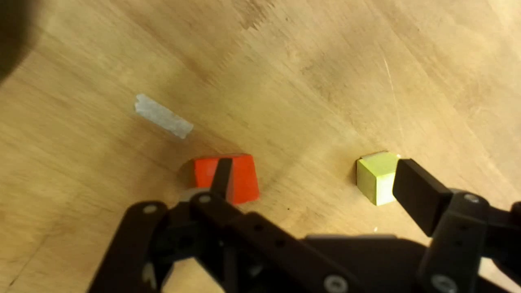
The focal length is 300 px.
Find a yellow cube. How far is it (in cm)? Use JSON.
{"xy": [374, 177], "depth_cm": 23.8}
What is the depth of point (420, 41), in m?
0.245
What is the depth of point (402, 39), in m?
0.240
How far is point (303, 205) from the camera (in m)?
0.261
